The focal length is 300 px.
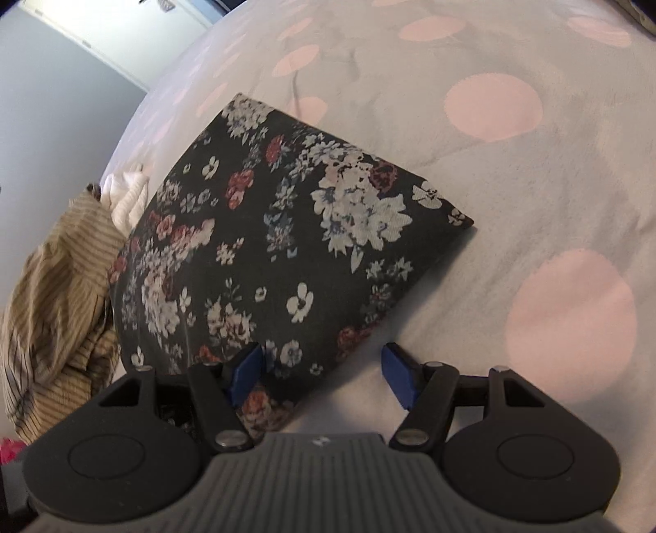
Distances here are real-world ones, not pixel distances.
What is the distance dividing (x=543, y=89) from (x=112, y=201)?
542 millimetres

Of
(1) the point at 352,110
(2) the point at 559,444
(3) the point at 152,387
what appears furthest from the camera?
(1) the point at 352,110

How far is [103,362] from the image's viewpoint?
33.2 centimetres

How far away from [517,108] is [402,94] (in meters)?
0.084

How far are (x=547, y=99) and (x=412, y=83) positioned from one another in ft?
0.323

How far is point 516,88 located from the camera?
0.446 ft

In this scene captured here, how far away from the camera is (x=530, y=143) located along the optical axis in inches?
4.95

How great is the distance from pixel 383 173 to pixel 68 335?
419 millimetres

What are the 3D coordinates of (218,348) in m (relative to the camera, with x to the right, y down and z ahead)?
(-0.056, 0.037, 0.152)

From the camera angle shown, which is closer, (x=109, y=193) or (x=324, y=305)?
(x=324, y=305)

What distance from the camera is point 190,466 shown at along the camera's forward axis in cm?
4.5

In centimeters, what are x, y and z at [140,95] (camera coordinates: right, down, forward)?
(-125.3, -123.6, 153.1)

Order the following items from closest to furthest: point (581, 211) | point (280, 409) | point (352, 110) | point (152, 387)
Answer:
point (152, 387) < point (581, 211) < point (280, 409) < point (352, 110)

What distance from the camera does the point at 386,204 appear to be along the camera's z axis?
0.135m

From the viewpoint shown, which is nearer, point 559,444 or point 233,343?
point 559,444

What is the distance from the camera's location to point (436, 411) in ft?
0.216

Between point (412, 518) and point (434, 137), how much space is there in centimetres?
18.3

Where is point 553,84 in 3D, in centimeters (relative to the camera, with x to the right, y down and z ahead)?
(13.9, -11.8, 11.8)

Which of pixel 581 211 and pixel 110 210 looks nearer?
pixel 581 211

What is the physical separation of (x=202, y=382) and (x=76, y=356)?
386 millimetres

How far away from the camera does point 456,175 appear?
0.482 ft

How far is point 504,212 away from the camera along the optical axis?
4.94 inches

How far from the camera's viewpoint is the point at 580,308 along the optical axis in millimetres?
97
